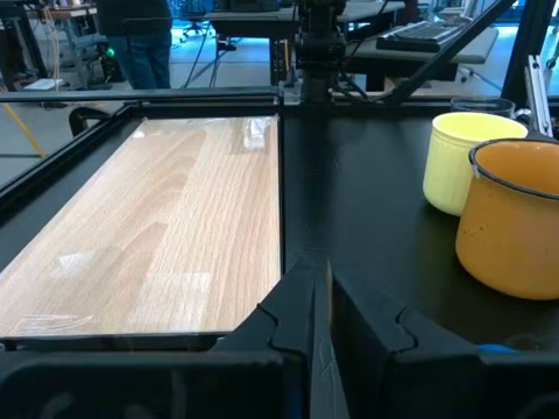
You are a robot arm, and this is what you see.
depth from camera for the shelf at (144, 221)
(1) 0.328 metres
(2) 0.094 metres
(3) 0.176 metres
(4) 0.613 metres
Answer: (1) 0.328 metres
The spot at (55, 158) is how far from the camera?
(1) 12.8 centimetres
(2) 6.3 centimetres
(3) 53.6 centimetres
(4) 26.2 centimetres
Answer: (3) 53.6 centimetres
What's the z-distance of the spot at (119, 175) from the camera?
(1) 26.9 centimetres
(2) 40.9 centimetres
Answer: (2) 40.9 centimetres
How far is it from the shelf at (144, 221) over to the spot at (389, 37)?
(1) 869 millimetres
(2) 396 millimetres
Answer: (1) 869 millimetres
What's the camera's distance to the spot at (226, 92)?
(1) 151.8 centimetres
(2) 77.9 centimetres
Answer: (2) 77.9 centimetres
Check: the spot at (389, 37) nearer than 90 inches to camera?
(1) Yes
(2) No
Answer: (1) Yes
